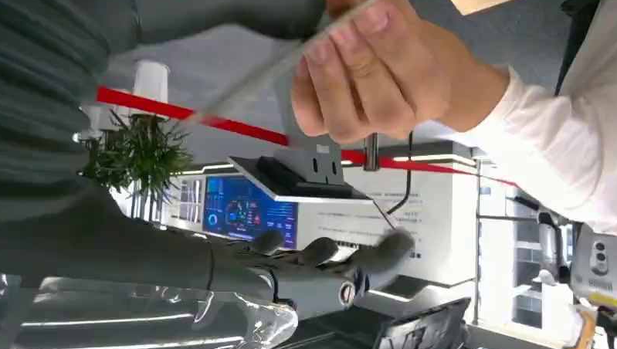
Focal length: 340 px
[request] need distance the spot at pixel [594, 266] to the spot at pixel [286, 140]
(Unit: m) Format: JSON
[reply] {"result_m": 1.305}
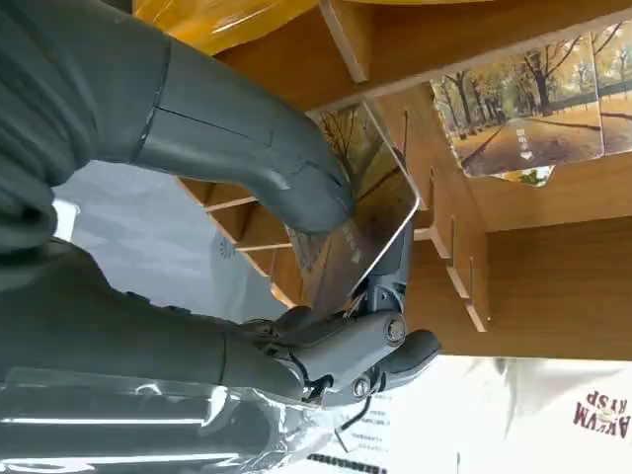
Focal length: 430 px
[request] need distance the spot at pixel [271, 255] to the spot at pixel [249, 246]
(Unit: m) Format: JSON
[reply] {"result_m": 0.020}
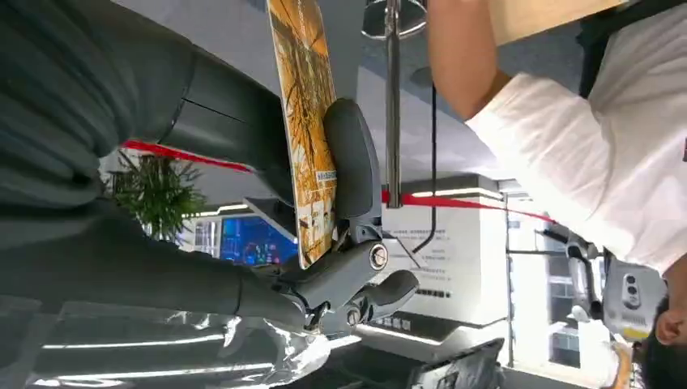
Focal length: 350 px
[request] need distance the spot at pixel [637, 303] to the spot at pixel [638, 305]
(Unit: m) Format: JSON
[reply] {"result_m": 0.006}
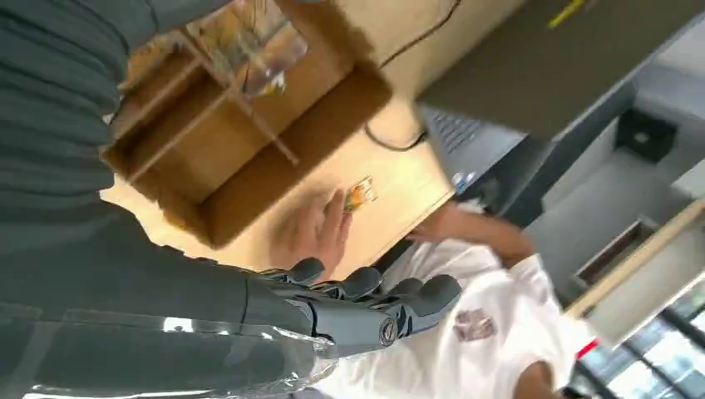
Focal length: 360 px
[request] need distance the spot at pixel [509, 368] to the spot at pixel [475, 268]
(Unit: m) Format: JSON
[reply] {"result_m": 0.208}
